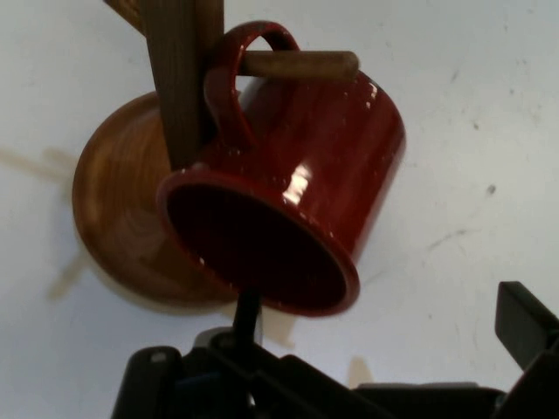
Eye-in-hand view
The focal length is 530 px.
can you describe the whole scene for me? a shiny dark red mug hangs by its handle from a peg on a wooden stand with a round base. the stand is on a white surface with some scuffs and dark specks. black gripper parts show along the bottom and right edge of the view.
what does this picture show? a red mug hanging on a wooden mug stand over a white surface, with parts of a black gripper in view.
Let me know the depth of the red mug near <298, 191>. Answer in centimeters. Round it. about 20 cm
